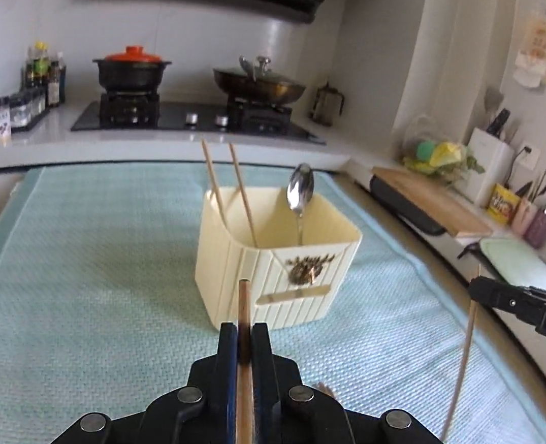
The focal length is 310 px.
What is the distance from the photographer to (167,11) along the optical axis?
0.97 m

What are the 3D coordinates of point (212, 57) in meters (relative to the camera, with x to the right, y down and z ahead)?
(-0.230, -0.677, 1.143)

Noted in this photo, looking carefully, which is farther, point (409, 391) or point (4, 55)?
point (4, 55)

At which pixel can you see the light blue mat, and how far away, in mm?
(91, 303), 321 mm

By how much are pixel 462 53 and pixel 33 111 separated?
4.720 ft

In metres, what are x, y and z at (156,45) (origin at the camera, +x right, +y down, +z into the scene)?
(-0.430, -0.702, 1.030)

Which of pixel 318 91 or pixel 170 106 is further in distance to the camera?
pixel 318 91

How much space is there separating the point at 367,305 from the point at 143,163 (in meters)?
0.56

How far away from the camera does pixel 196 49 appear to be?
1.10 metres

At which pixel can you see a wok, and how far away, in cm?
(259, 87), 89.3 cm

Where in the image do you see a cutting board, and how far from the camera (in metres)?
[431, 201], 0.711 metres

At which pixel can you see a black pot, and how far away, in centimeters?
[132, 71], 76.8 centimeters

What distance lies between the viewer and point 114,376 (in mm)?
253

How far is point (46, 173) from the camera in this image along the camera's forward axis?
1.836 ft

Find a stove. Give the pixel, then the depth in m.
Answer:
[193, 120], 0.824 m

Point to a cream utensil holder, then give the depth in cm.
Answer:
(274, 267), 29.9 cm

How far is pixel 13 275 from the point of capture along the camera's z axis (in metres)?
0.31

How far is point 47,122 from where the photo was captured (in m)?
0.71

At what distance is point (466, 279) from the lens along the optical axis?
562 millimetres

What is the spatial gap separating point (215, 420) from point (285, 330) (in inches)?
12.35

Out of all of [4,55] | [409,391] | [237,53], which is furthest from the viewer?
[237,53]

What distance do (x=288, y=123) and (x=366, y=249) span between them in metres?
0.61

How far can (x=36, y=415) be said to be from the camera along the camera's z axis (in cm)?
18.3
